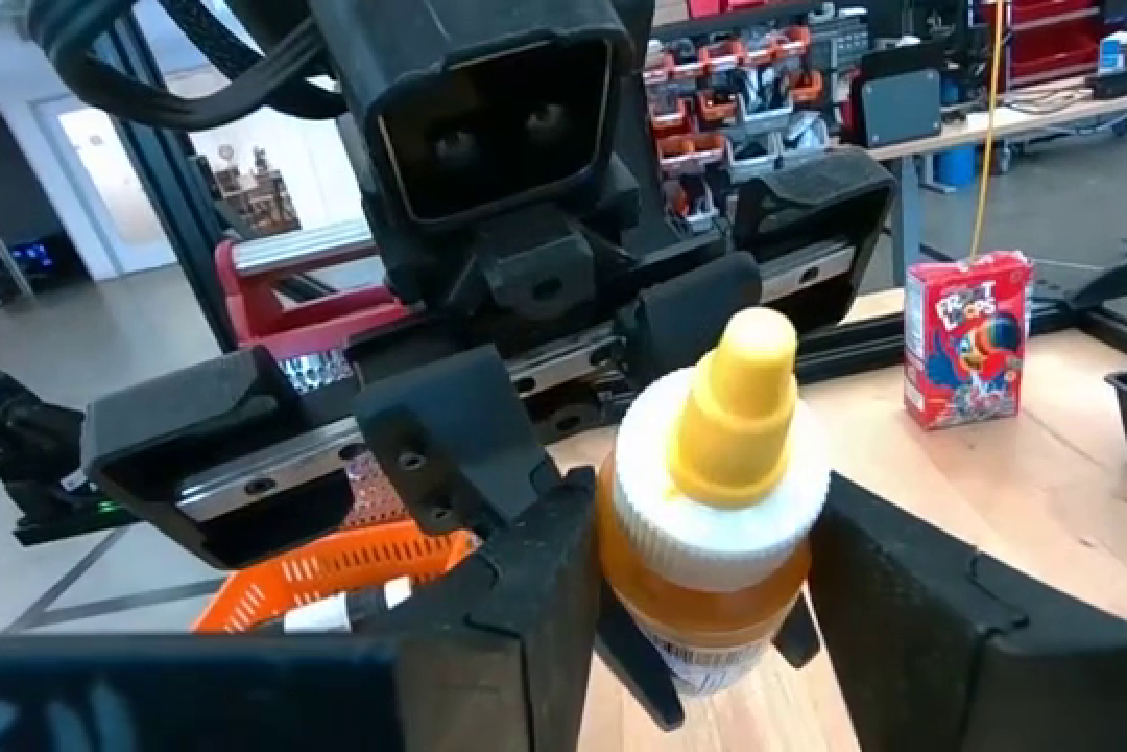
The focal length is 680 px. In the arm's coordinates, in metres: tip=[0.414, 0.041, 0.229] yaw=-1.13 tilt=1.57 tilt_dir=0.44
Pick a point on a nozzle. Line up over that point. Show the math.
Nozzle: pixel (733, 395)
Where the gripper would land: below the image
Error right in the image ≈ 0.007 m
Error up in the image ≈ -0.028 m (measured in the arm's xy plane; from this camera angle, the point appears above the landing spot)
Image right, in the arm's axes = (cos(yaw), sin(yaw)) = (cos(-1.13), sin(-1.13)) = (0.427, -0.904)
Image up, in the arm's axes = (-sin(yaw), cos(yaw)) = (0.904, 0.427)
Move = error right * image right + error up * image up = 0.007 * (0.427, -0.904) + (-0.028) * (0.904, 0.427) = (-0.022, -0.018) m
New position = tip + move = (0.414, 0.041) + (-0.022, -0.018) = (0.392, 0.023) m
Length of the move = sqrt((-0.022)^2 + (-0.018)^2) = 0.028 m
Already lined up (within 0.02 m)? 0.028 >= 0.02, so no
